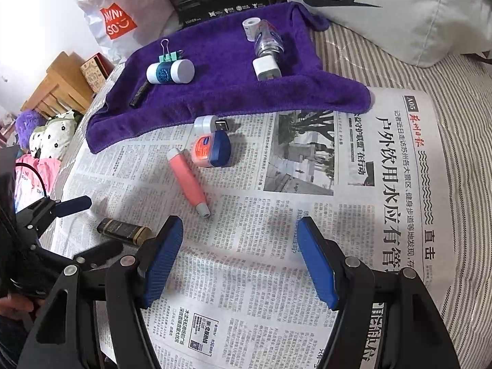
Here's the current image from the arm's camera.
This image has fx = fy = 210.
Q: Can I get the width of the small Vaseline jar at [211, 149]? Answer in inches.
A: Around 1.6 inches across.
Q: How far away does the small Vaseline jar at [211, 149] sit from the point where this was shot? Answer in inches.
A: 7.6 inches or so.
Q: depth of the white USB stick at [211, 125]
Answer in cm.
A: I'd say 20.7 centimeters.
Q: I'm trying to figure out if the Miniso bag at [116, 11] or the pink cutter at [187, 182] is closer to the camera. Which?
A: Should be the pink cutter.
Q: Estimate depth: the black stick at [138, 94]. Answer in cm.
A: It's 29.9 centimeters away.
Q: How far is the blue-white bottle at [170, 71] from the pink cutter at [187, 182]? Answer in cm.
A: approx 16.8 centimeters
